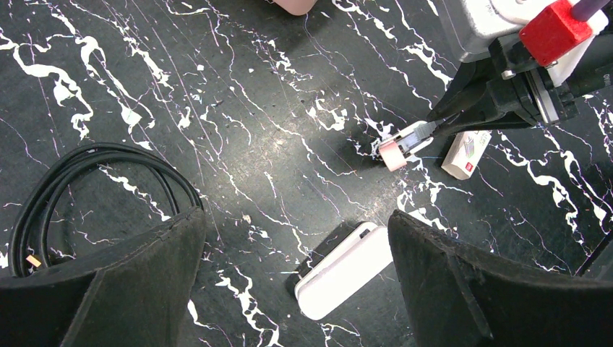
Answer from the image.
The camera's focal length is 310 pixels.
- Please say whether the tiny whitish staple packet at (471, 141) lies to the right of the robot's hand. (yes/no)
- Yes
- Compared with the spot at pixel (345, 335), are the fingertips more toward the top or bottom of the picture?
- Top
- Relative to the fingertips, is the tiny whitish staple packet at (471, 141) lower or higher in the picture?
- Higher
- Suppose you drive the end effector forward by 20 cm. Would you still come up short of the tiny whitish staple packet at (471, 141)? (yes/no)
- No
